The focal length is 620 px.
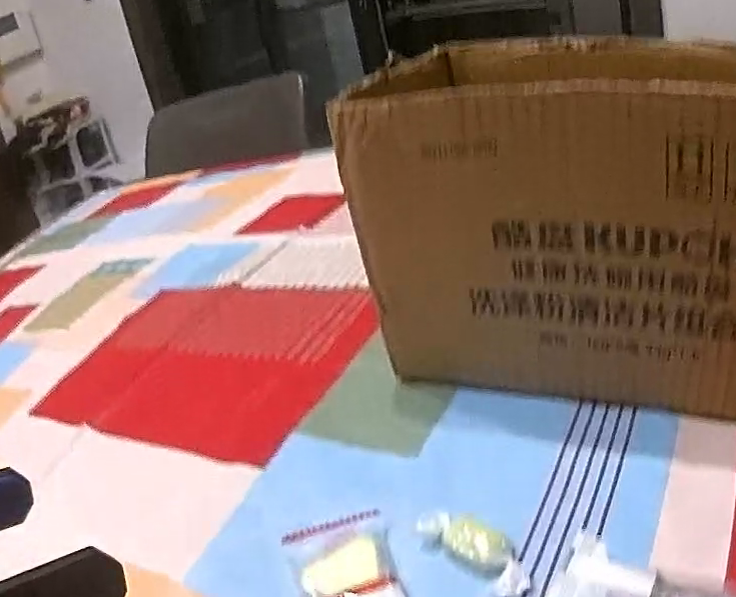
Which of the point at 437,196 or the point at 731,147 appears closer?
the point at 731,147

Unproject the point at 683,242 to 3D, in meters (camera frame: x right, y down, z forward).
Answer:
(0.116, -0.026, 0.211)

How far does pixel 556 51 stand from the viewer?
0.330m

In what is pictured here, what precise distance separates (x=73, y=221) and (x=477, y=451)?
930mm

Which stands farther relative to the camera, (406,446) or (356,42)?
(356,42)

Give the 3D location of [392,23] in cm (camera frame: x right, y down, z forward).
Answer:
(9.0, -166.3, 344.3)

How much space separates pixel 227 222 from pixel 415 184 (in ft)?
1.475

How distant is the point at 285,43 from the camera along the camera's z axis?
5.829 ft

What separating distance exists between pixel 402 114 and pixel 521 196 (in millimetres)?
57

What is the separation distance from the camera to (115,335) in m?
0.493

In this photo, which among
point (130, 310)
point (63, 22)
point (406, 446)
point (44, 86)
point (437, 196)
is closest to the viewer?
point (437, 196)

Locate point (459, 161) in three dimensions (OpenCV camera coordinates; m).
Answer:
(0.034, -0.055, 0.240)

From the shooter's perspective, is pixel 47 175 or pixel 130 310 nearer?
pixel 130 310

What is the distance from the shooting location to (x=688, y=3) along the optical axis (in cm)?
110.2

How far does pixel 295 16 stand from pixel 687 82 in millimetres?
1637

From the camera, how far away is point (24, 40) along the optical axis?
2009 mm

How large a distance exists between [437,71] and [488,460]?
0.740ft

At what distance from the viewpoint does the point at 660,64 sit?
30.4 centimetres

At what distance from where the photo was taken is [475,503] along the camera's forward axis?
24.3 cm

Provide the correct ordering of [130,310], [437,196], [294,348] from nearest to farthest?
[437,196] < [294,348] < [130,310]

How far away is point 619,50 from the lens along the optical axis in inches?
12.29

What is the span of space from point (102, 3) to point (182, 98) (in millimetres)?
482

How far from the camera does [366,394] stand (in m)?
0.328
